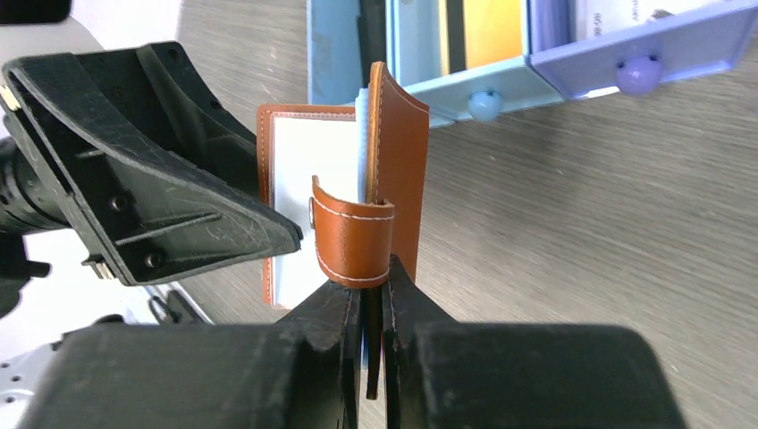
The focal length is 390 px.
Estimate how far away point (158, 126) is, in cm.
18.7
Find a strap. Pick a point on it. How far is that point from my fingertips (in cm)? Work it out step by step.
Where the fingertips would meet: pixel (373, 259), depth ≈ 14.9 cm
Strap: pixel (351, 225), depth ≈ 9.6 cm
Ahead = object depth - fingertip depth = 9.6 - 14.9 = -5.3 cm
Right of the fingertips ≈ -0.4 cm
Down from the fingertips ≈ -1.4 cm
Straight-line distance = √(ahead² + right² + down²) = √((-5.3)² + (-0.4)² + (-1.4)²) = 5.5 cm
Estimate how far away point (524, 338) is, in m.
0.034
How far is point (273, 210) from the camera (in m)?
0.162
